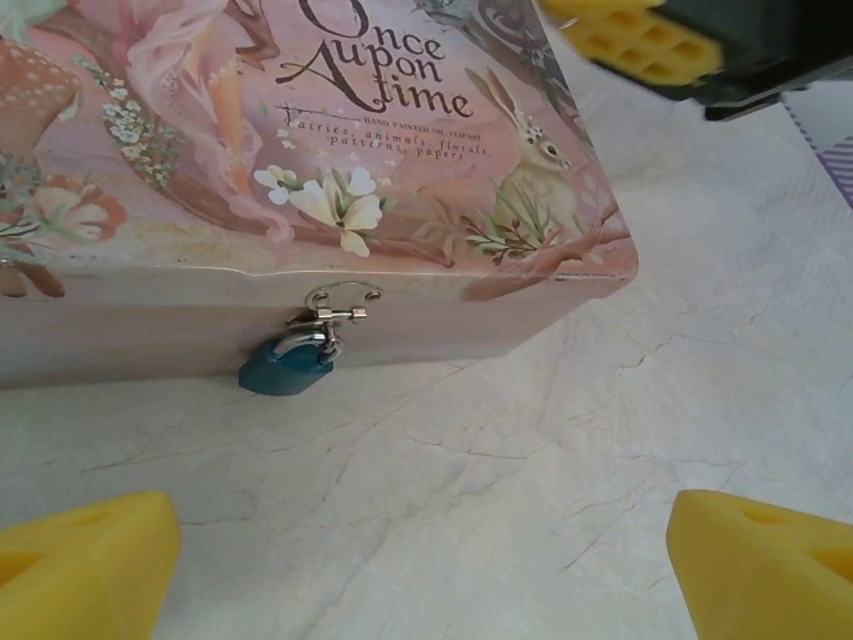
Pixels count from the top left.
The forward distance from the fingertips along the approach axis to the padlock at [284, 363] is 0.081 meters.
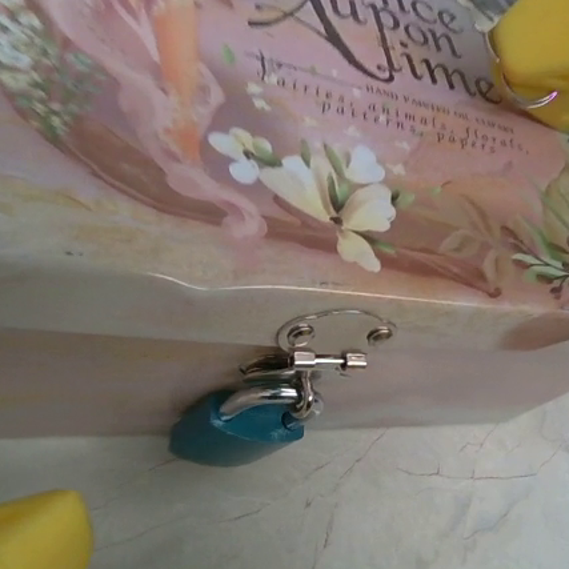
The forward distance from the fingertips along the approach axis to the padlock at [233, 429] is 0.031 meters.
